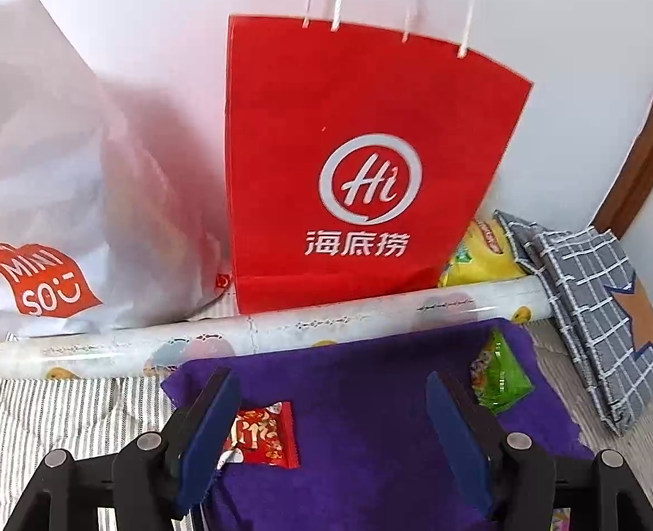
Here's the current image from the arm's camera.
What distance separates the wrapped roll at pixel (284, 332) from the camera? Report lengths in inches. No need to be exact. ~11 inches
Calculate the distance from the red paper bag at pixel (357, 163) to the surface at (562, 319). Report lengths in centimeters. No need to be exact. ~33 centimeters
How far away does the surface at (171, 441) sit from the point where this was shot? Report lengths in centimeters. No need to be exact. ~7 centimeters
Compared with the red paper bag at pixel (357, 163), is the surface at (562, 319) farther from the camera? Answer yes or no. yes
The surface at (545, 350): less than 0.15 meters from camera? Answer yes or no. no
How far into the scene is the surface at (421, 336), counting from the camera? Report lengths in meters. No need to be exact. ~0.31 meters
